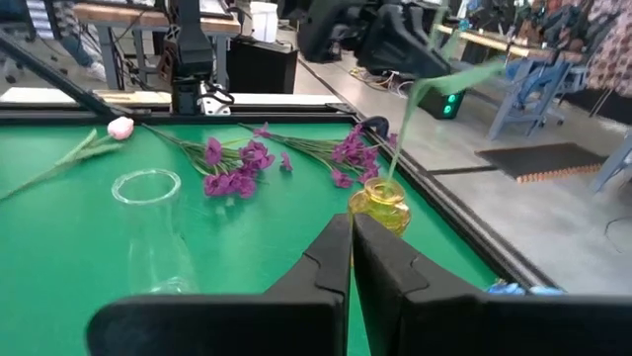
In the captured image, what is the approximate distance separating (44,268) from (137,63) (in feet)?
9.691

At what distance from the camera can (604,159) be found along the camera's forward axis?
2.967m

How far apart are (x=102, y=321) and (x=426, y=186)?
1.801 ft

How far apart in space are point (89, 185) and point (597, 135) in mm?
4646

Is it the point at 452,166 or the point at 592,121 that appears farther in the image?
the point at 592,121

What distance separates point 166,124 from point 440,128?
9.471 ft

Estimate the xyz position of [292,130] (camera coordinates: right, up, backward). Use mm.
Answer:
(-47, 97, -682)

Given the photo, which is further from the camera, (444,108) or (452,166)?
(444,108)

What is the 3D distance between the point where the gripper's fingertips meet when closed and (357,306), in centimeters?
26.5

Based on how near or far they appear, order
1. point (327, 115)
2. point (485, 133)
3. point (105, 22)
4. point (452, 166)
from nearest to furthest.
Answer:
point (327, 115)
point (105, 22)
point (452, 166)
point (485, 133)

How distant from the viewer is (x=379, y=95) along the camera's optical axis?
3.656m

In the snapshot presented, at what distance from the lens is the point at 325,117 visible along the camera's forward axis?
28.78 inches

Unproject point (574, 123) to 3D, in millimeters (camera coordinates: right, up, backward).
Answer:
(3092, 626, -3775)

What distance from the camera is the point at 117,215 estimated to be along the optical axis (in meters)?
0.404

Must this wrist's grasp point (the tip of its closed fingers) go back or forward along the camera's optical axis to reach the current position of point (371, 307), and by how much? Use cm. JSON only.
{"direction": "back", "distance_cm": 2.7}

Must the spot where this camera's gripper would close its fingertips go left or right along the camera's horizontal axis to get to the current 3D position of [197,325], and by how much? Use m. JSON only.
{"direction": "left", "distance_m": 0.023}

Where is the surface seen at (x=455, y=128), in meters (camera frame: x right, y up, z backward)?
(1.386, 0.469, -3.135)

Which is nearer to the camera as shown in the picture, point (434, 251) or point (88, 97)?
point (434, 251)

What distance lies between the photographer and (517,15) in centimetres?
296.6

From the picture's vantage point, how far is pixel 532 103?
3.195m

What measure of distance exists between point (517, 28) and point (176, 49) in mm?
3447

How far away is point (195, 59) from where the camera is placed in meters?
0.567

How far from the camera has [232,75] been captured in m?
2.578

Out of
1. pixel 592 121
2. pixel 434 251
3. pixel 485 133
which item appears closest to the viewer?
pixel 434 251

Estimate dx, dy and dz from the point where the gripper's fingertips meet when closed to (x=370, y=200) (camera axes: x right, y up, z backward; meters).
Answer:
(0.051, -0.008, -0.243)

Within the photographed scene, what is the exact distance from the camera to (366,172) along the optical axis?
56.0cm

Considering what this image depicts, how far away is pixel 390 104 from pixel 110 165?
3.251 meters
